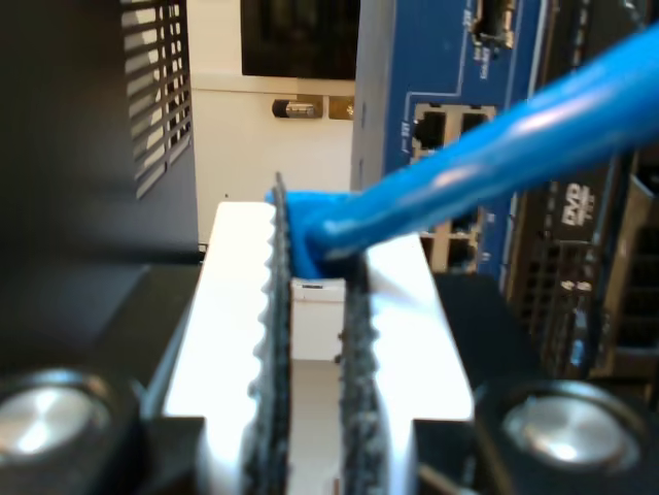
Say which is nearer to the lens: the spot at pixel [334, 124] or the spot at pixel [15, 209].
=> the spot at pixel [15, 209]
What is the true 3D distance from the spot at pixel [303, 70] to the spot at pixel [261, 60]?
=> approximately 6.9 in
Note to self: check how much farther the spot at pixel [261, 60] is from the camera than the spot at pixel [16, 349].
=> approximately 87.8 in
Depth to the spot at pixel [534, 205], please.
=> approximately 8.4 in
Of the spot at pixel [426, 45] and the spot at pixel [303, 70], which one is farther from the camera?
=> the spot at pixel [303, 70]
